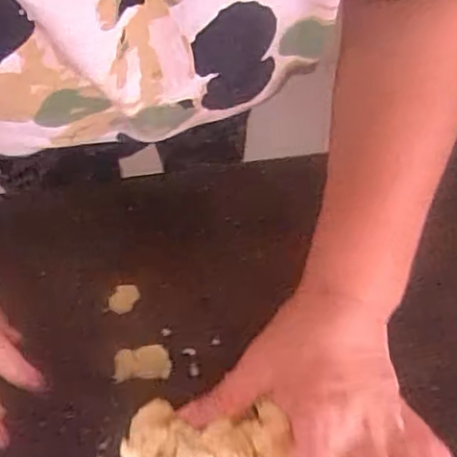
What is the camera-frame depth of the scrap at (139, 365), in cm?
48.7
